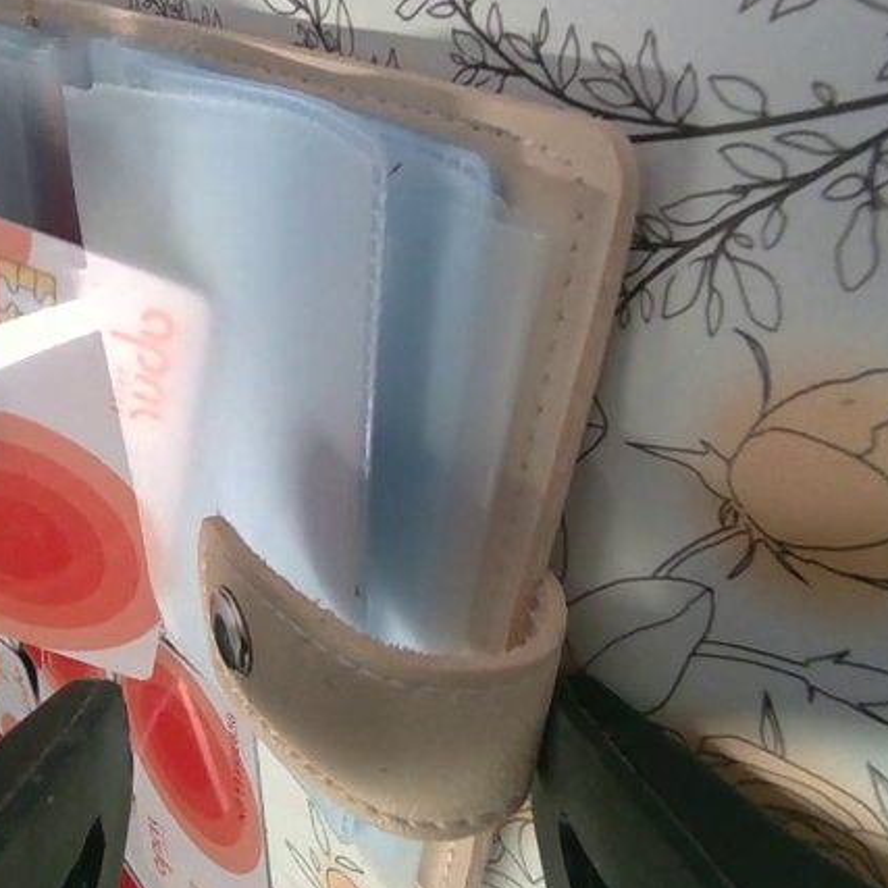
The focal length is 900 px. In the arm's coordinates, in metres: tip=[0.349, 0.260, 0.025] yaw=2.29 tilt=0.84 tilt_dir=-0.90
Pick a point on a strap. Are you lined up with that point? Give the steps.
Strap: at (402, 726)
Spot straight below the gripper: (342, 724)
Offset right in the picture ≈ 0.011 m
Offset up in the picture ≈ 0.009 m
Picture right, in the arm's axes = (cos(yaw), sin(yaw)) = (cos(2.29), sin(2.29)) = (-0.659, 0.752)
Picture up, in the arm's axes = (-sin(yaw), cos(yaw)) = (-0.752, -0.659)
Move = offset right · picture right + offset up · picture up = 0.011 · (-0.659, 0.752) + 0.009 · (-0.752, -0.659) = (-0.014, 0.002) m
Goal = tip + move = (0.349, 0.260) + (-0.014, 0.002) = (0.335, 0.262) m
Distance to move = √((-0.014)² + 0.002²) = 0.014 m
Lined up (within 0.02 m)? 0.014 < 0.02, so yes
